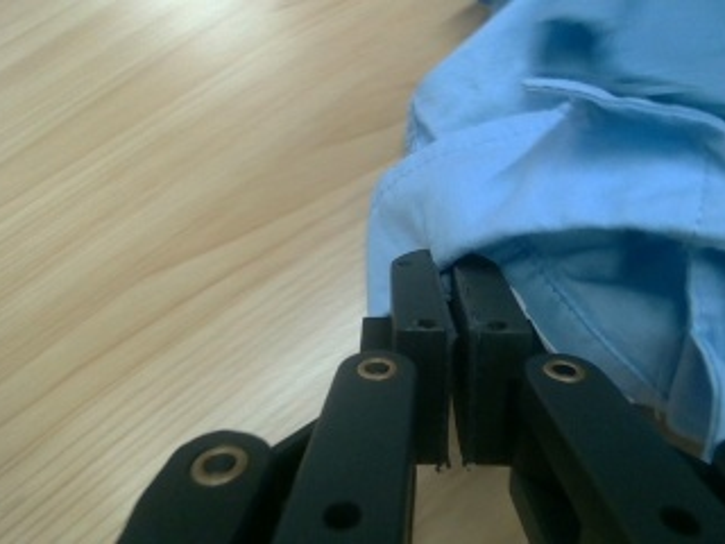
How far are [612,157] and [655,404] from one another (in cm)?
5.1

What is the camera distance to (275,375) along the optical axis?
12.6 centimetres

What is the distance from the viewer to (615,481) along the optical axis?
0.163 ft

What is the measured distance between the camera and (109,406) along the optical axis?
130 mm

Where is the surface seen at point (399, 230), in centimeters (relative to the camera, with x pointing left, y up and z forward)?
(-0.9, 1.0, 11.4)

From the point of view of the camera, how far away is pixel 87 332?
138 millimetres

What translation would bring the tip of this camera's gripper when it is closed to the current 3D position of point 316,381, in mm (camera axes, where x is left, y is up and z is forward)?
(29, -20, 11)

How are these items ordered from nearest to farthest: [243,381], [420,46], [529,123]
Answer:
[529,123] → [243,381] → [420,46]

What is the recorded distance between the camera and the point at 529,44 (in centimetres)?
11.4

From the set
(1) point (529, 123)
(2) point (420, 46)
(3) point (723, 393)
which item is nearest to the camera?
(3) point (723, 393)

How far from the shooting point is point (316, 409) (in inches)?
4.78

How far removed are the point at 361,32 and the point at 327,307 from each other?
0.093 m

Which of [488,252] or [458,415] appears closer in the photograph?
[458,415]

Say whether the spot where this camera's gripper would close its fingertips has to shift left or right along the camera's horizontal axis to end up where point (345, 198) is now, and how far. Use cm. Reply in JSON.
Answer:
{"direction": "left", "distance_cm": 2.2}

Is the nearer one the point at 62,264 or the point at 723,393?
the point at 723,393

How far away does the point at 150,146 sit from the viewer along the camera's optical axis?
0.157m

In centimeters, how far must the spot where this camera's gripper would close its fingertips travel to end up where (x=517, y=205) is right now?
2.9

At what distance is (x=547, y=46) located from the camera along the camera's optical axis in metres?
0.113

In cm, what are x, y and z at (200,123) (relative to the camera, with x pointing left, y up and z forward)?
(5.0, 4.6, 15.7)

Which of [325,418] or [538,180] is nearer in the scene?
[325,418]

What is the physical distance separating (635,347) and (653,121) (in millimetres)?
47

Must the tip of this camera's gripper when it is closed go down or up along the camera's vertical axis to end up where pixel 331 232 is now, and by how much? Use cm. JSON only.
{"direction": "up", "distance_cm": 1.9}

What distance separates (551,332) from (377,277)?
0.131ft

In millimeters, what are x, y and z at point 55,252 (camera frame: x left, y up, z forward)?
(88, 6, 148)

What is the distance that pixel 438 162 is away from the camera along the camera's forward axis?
0.109 metres

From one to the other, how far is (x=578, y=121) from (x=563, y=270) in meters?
0.032

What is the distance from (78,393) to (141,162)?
2.73 inches
